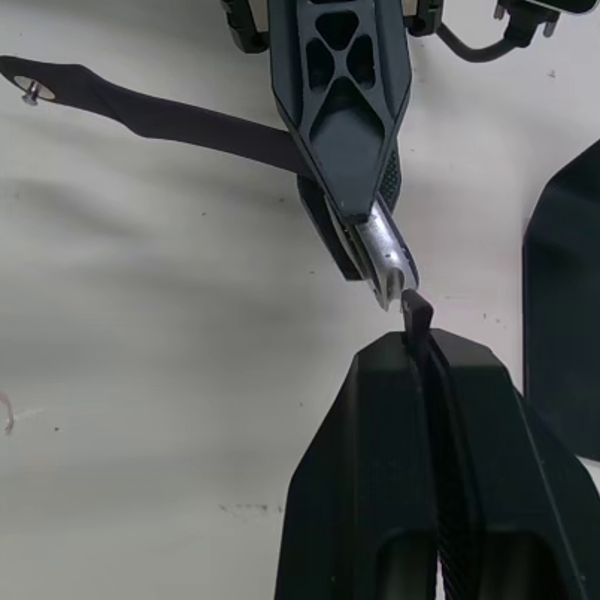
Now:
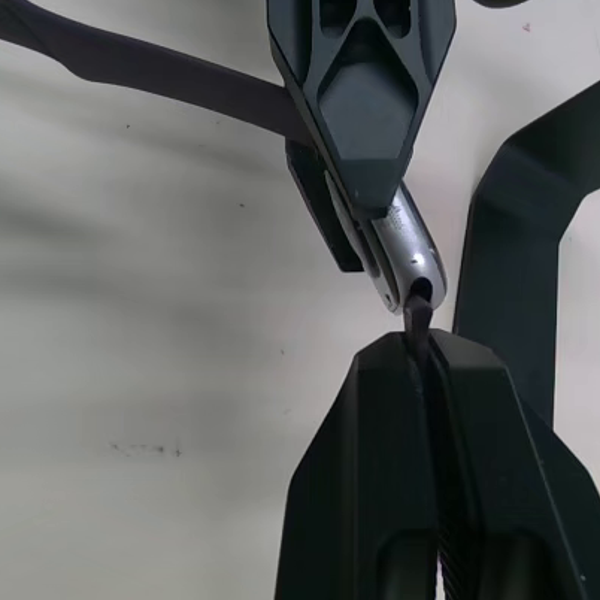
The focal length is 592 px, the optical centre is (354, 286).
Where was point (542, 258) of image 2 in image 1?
out of view
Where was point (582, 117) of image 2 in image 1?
out of view
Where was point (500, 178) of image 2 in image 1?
[548, 217]
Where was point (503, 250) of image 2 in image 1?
[562, 284]
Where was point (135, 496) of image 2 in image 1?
[248, 552]
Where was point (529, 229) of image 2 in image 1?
[583, 262]
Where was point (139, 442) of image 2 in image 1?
[246, 501]
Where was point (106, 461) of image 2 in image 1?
[219, 521]
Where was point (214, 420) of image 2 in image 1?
hidden
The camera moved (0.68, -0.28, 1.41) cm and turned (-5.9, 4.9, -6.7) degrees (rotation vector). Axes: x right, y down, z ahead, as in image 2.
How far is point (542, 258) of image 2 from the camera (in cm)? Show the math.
In image 1: out of view, so can't triangulate
Depth by eye ≈ 28.3 cm
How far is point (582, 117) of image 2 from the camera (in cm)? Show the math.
In image 1: out of view, so can't triangulate
Depth by eye ≈ 25.0 cm
